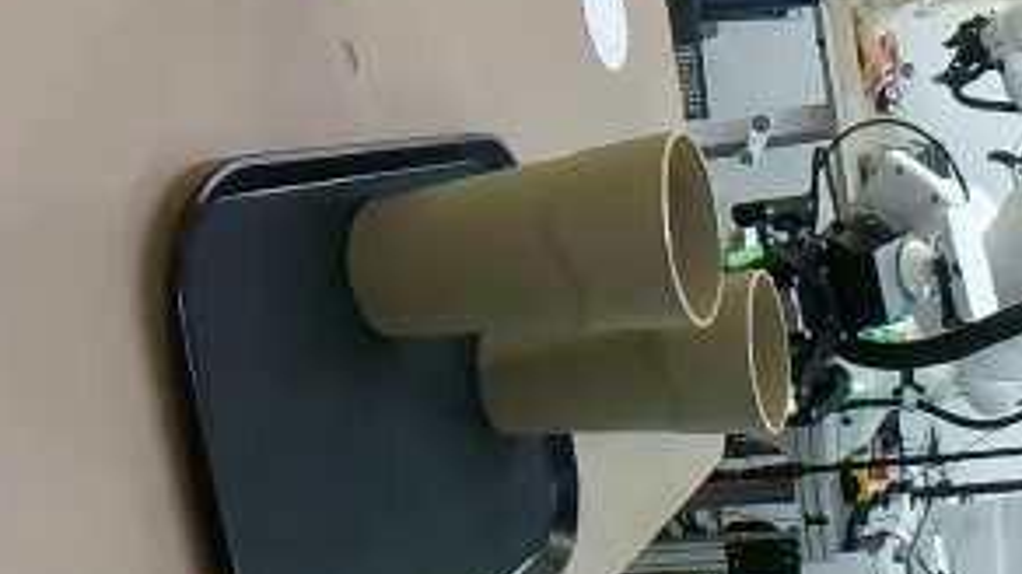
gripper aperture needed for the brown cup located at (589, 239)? Probably around 73 mm.
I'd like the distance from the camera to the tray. Its depth is about 591 mm.
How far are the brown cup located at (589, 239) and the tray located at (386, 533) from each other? About 177 mm apart.
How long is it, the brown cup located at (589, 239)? I'd say 171 mm.
